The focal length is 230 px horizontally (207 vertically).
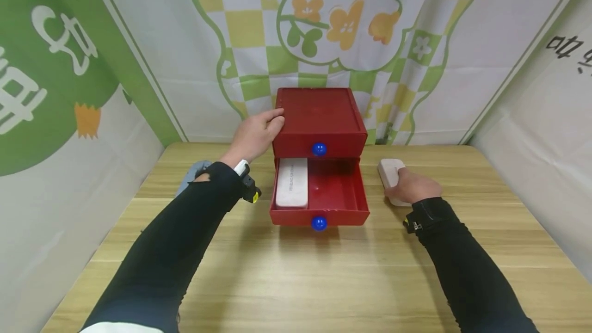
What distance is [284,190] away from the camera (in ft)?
1.552

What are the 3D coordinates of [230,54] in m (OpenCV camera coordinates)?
(-0.157, -0.270, 0.494)

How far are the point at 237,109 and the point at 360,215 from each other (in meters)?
0.432

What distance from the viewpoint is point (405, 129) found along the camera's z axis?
2.277 ft

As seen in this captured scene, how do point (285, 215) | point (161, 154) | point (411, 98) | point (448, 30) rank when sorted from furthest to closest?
point (161, 154), point (411, 98), point (448, 30), point (285, 215)

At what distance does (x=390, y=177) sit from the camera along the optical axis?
23.50 inches

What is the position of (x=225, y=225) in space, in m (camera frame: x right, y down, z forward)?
(-0.179, 0.154, 0.525)

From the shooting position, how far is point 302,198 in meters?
0.461

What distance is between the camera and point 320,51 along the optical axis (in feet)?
1.672

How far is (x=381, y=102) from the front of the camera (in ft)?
2.115

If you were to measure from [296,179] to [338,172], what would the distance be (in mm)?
128

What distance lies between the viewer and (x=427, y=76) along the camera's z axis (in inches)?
22.10

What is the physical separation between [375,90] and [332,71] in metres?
0.127

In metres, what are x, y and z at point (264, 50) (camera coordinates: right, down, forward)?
(-0.086, -0.285, 0.505)

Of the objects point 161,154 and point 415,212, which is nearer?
point 415,212

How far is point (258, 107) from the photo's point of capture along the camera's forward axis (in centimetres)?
61.4

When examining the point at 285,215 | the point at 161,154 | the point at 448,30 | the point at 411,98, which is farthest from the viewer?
the point at 161,154

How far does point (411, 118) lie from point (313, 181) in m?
0.364

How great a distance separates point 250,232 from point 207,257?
10.1cm

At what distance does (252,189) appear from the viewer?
389 mm

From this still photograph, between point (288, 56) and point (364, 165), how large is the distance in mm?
383

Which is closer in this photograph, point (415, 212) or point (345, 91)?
point (415, 212)
